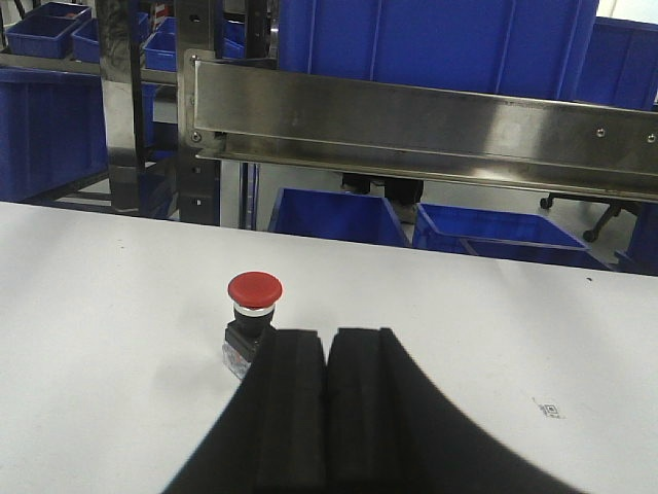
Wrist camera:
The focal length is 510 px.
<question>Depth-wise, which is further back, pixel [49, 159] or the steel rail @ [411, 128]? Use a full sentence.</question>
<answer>Between the steel rail @ [411, 128] and pixel [49, 159], the one that lies farther from the camera is pixel [49, 159].</answer>
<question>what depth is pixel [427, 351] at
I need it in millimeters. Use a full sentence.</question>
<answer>The z-distance from the camera to pixel [427, 351] is 418 mm.</answer>
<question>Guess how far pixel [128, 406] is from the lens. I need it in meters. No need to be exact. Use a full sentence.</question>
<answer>The camera is separated from pixel [128, 406] by 0.33 m.</answer>
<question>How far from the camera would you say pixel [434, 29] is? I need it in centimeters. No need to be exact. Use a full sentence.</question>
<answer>Pixel [434, 29] appears at a camera distance of 51 cm.</answer>
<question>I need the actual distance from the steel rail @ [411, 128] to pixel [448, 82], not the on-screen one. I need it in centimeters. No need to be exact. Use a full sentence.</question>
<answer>The distance from the steel rail @ [411, 128] to pixel [448, 82] is 6 cm.</answer>
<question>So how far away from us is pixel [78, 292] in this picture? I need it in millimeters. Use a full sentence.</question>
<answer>The camera sees pixel [78, 292] at a depth of 434 mm.</answer>
